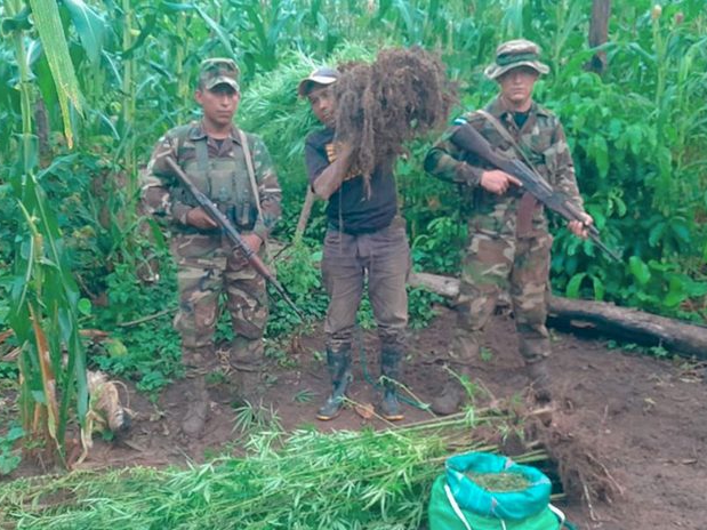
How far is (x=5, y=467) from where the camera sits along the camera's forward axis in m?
4.40

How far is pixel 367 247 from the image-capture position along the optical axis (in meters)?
5.00

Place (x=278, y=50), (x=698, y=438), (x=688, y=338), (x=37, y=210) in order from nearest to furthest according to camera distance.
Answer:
(x=37, y=210)
(x=698, y=438)
(x=688, y=338)
(x=278, y=50)

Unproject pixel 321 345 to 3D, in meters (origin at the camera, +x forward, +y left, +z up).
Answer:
(6.26, 0.23, -0.57)

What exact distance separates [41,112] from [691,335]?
14.9 ft

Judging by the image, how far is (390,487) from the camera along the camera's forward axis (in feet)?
11.9

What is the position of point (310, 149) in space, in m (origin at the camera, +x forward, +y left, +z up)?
(4.93, 0.24, 0.65)

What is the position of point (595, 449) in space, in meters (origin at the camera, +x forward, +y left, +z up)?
(3.94, -1.09, -0.83)

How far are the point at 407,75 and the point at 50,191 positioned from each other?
2.52 metres

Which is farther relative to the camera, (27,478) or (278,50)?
(278,50)

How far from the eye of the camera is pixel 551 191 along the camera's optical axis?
16.4 ft

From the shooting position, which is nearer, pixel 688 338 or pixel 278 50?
pixel 688 338

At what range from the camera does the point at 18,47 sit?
13.1 ft

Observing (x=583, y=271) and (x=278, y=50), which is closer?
(x=583, y=271)

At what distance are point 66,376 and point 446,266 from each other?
362 cm

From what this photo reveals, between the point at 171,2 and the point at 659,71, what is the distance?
3459 millimetres

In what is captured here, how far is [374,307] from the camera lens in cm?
518

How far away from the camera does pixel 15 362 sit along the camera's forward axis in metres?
5.77

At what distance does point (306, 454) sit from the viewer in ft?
12.7

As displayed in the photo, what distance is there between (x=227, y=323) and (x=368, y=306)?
3.57 ft

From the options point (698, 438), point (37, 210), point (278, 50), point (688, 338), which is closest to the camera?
point (37, 210)

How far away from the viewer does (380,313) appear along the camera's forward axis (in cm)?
510

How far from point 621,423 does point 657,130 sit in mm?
2053
